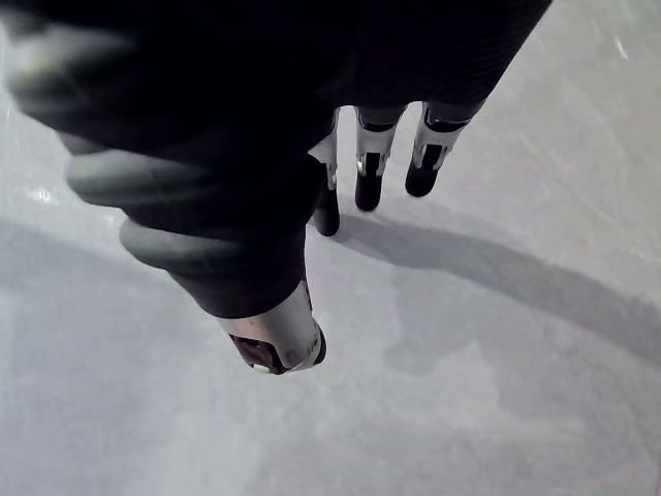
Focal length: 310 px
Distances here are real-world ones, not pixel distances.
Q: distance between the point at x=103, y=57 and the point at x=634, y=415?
29.6 cm
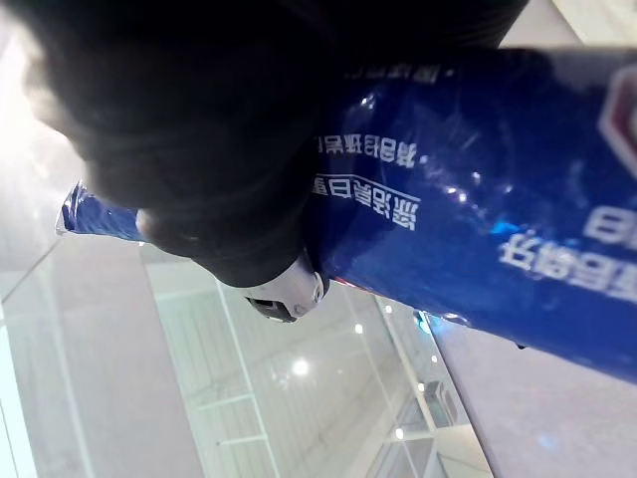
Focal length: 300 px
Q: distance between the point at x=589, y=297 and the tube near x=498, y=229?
1.9 cm
